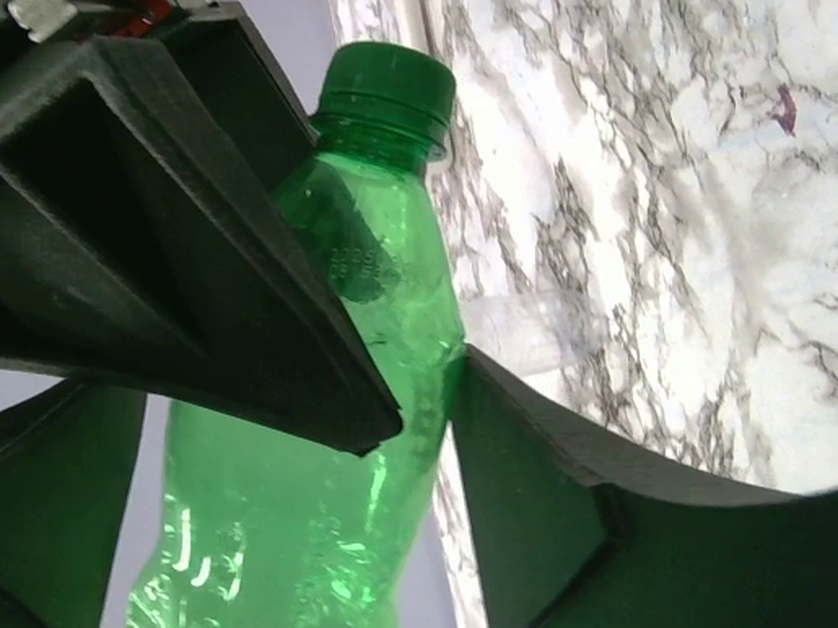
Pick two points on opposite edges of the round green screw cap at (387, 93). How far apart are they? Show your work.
Actual span ≈ 2.8 cm
Endpoints: (326, 78), (451, 110)
Apparent span = √((451 - 326)² + (110 - 78)²) = 129 px
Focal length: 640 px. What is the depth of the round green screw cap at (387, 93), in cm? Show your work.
Depth = focal length × actual span / apparent span = 640 × 2.8 / 129 = 13.9 cm
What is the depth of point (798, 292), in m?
0.349
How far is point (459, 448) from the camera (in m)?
0.131
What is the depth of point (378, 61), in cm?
13.3
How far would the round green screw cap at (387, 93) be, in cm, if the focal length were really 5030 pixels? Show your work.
Depth = focal length × actual span / apparent span = 5030 × 2.8 / 129 = 109.2 cm
